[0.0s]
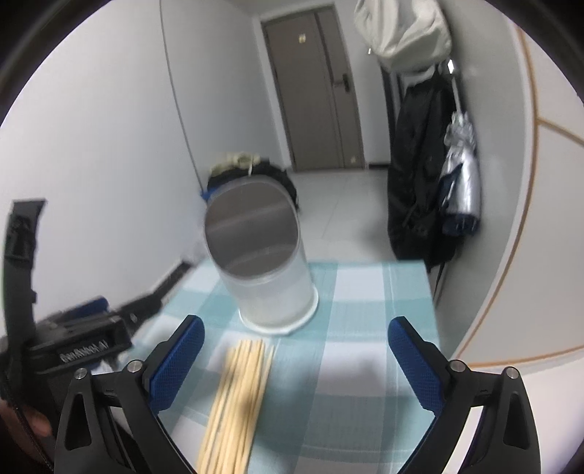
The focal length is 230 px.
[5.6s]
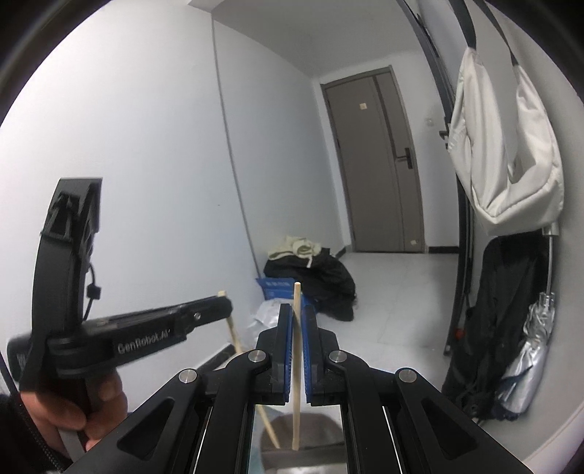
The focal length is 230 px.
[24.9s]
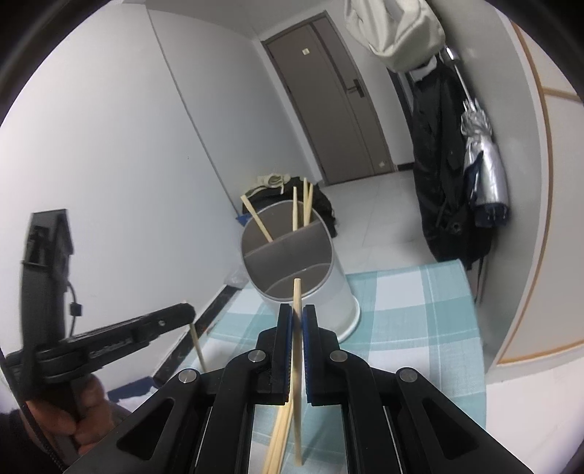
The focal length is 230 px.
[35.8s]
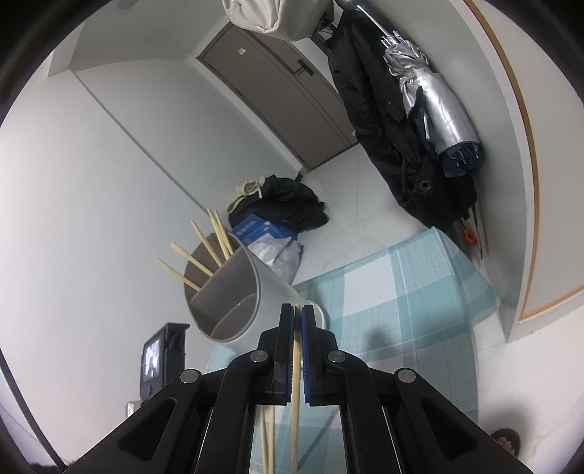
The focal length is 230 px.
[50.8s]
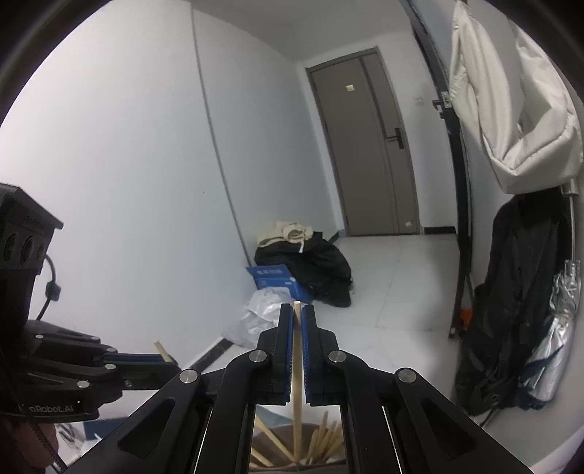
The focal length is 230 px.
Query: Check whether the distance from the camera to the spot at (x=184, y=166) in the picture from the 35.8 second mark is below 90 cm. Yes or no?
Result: No
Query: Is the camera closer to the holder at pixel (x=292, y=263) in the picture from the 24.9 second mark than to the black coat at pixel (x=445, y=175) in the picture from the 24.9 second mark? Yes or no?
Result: Yes
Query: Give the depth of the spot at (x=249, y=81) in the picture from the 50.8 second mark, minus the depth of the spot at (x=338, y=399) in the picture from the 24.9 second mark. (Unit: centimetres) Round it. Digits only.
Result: 127
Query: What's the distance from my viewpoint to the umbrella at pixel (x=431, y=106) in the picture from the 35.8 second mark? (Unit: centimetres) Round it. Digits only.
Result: 20
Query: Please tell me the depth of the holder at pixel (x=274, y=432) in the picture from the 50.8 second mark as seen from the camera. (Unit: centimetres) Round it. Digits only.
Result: 17
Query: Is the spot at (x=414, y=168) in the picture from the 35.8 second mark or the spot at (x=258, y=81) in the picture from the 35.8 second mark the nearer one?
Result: spot at (x=414, y=168) in the picture from the 35.8 second mark
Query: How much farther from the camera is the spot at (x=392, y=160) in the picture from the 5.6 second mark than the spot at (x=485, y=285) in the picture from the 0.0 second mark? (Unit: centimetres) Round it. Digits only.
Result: 173
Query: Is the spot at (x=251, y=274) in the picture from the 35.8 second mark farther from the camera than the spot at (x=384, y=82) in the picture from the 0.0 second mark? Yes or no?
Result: No
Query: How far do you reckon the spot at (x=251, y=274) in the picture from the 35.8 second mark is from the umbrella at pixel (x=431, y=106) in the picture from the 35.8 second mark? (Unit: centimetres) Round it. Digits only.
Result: 31
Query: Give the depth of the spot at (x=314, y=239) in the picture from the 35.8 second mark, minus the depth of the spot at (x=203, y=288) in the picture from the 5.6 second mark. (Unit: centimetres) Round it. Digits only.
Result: 29
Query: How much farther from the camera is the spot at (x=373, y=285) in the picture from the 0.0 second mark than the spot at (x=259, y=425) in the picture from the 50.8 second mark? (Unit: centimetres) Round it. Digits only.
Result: 16
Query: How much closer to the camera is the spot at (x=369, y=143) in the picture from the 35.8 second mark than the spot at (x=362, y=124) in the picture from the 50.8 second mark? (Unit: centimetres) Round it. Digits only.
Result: 161
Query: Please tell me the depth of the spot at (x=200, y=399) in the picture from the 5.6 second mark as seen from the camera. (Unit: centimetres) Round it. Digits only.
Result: 6
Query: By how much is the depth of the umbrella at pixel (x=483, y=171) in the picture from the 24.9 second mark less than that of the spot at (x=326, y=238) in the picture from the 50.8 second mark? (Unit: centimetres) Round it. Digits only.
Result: 206
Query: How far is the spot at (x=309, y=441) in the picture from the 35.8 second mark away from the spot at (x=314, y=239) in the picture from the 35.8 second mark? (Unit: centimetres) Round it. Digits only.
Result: 126
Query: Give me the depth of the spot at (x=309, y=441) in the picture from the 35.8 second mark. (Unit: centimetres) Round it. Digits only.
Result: 17
